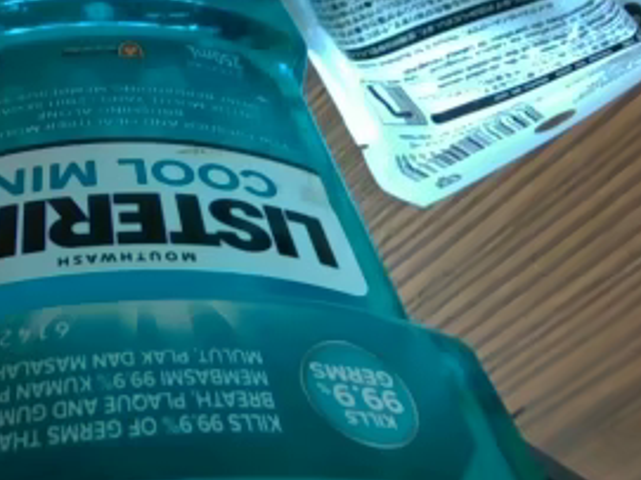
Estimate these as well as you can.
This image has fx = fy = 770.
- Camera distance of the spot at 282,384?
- About 6.7 cm
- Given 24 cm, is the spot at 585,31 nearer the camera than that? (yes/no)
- Yes
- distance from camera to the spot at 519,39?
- About 14.9 cm
